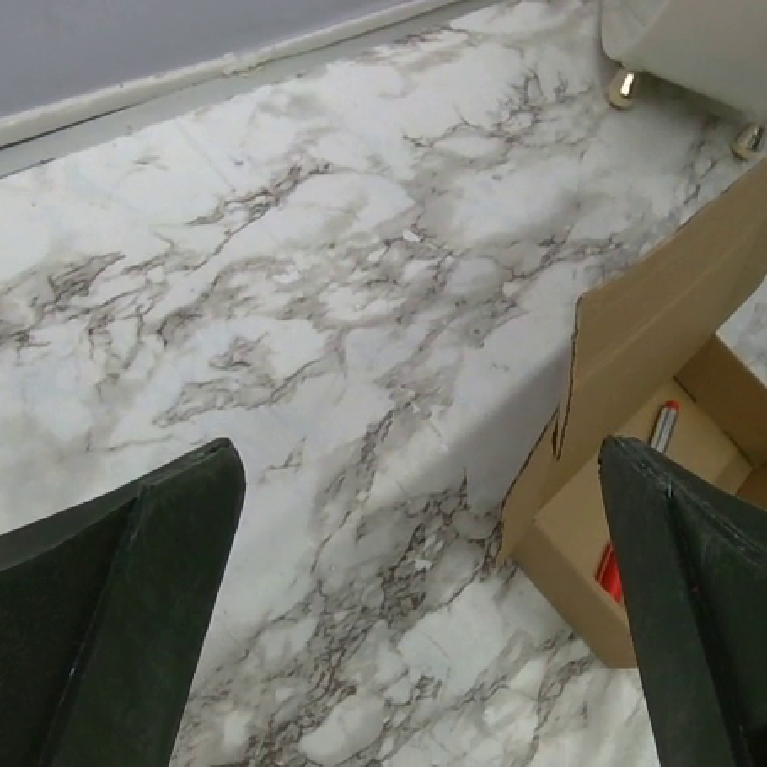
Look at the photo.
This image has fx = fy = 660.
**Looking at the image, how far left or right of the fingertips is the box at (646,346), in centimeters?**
right by 9.5 centimeters

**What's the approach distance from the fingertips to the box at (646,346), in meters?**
about 0.116 meters

